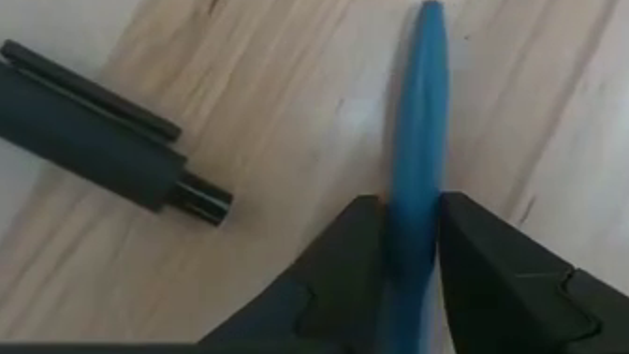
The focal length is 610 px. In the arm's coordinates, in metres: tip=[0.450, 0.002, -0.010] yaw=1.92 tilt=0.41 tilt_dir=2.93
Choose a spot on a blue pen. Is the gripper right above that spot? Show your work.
Blue pen: pixel (418, 126)
Spot straight below the gripper: (410, 211)
Gap right in the image ~ 0.001 m
Gap up in the image ~ 0.015 m
Image right, in the arm's axes = (cos(yaw), sin(yaw)) = (cos(1.92), sin(1.92)) = (-0.342, 0.940)
Image up, in the arm's axes = (-sin(yaw), cos(yaw)) = (-0.940, -0.342)
Move = gap right * image right + gap up * image up = 0.001 * (-0.342, 0.940) + 0.015 * (-0.940, -0.342) = (-0.014, -0.004) m
Target = tip + move = (0.450, 0.002) + (-0.014, -0.004) = (0.436, -0.002) m
Length of the move = sqrt((-0.014)**2 + (-0.004)**2) = 0.015 m
Lined up (within 0.02 m)? 0.015 < 0.02, so yes
